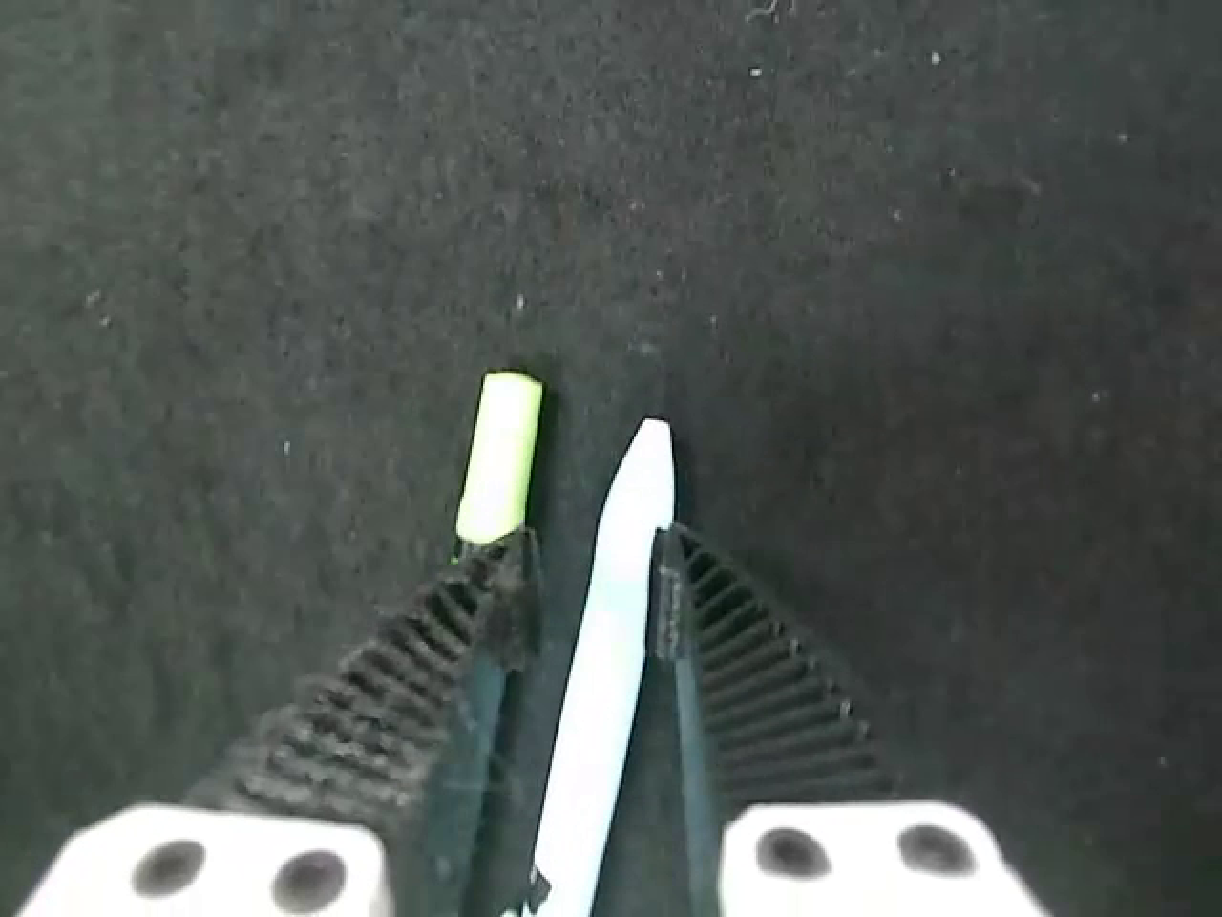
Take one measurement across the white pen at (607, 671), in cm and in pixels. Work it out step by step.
Actual size ≈ 1.1 cm
Opposite edges: (572, 664), (641, 678)
Apparent size = √((641 - 572)² + (678 - 664)²) = 70 px
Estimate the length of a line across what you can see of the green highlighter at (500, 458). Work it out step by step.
Actual size ≈ 1.0 cm
Opposite edges: (470, 453), (534, 465)
Apparent size = √((534 - 470)² + (465 - 453)²) = 65 px
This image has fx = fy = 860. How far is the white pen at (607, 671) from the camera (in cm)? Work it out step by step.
Distance from the camera = focal length · actual size / apparent size = 860 · 1.1 / 70 = 13.5 cm
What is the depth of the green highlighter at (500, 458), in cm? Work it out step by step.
Distance from the camera = focal length · actual size / apparent size = 860 · 1.0 / 65 = 13.2 cm
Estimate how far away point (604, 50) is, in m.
0.13
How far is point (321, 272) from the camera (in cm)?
14.3
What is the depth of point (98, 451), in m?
0.15
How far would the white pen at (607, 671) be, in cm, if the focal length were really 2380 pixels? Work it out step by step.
Distance from the camera = focal length · actual size / apparent size = 2380 · 1.1 / 70 = 37.4 cm
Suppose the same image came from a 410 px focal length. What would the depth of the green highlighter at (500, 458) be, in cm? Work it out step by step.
Distance from the camera = focal length · actual size / apparent size = 410 · 1.0 / 65 = 6.3 cm
